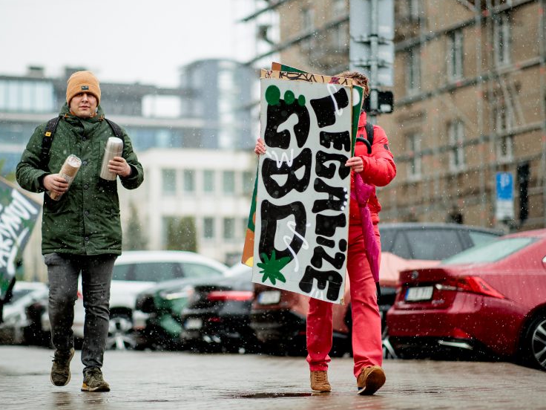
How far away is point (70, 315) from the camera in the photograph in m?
7.35

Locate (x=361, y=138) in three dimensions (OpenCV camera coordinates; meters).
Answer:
(0.56, -0.42, 7.26)

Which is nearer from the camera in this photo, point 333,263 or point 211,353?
point 333,263

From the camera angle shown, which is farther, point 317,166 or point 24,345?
point 24,345

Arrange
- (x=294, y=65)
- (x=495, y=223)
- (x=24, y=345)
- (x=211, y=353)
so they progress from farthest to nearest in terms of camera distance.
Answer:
(x=294, y=65), (x=495, y=223), (x=24, y=345), (x=211, y=353)

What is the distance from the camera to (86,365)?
739 cm

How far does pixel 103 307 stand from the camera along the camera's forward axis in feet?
24.1

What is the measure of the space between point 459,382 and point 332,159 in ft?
6.95

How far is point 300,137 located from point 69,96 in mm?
1556

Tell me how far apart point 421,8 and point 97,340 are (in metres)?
27.8

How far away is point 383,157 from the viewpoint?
23.4ft

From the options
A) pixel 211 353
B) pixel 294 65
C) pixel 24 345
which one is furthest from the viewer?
pixel 294 65

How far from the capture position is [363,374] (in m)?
6.86

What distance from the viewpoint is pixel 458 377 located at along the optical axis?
8.90 metres

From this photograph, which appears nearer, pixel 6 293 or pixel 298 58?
pixel 6 293

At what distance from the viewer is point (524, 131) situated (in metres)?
28.3

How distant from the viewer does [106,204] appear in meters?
7.35

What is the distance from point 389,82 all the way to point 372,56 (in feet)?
1.40

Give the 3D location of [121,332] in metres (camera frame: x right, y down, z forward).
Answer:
(-2.35, 1.97, 17.67)

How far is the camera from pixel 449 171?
31886 millimetres

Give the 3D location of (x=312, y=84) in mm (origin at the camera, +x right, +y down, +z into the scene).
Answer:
(254, -772, 7299)

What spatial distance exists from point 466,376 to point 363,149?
2.67 meters

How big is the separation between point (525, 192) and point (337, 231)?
1444 centimetres
